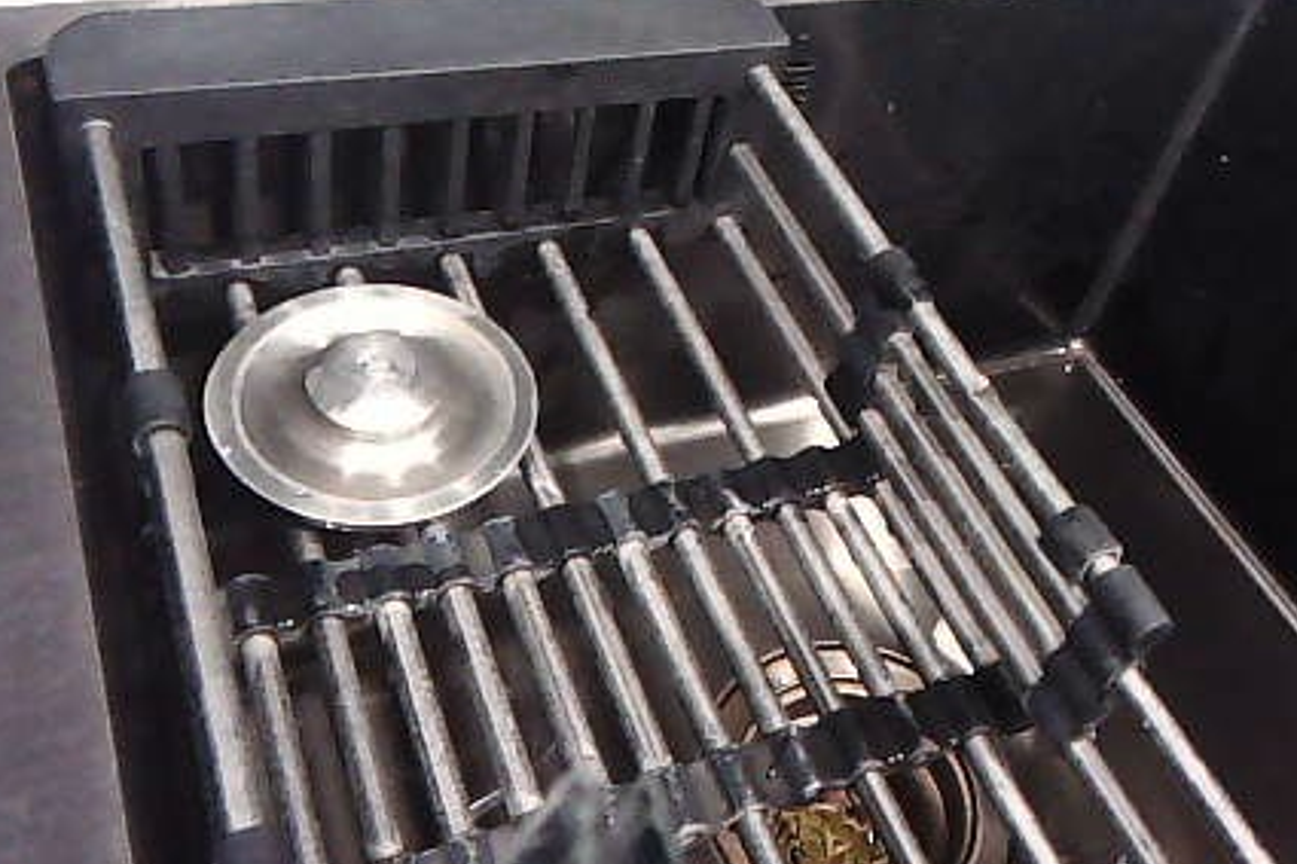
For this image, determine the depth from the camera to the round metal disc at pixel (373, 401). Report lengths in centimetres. 37 centimetres
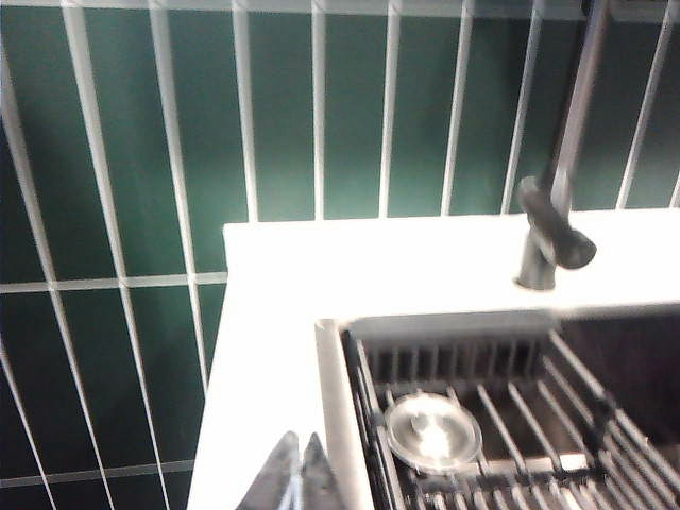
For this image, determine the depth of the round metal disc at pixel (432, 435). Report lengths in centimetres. 41 centimetres
